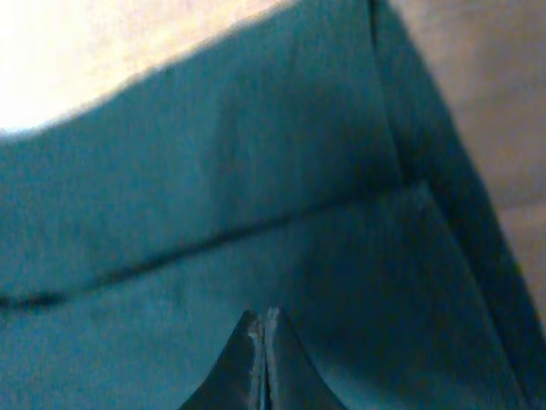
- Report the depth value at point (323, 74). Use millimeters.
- 147 millimetres
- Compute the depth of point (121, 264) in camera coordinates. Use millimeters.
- 166 millimetres
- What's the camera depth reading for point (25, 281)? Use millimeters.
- 179 millimetres
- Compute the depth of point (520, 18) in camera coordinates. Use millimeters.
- 131 millimetres
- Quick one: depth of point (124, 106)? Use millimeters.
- 177 millimetres
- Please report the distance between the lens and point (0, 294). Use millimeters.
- 182 millimetres
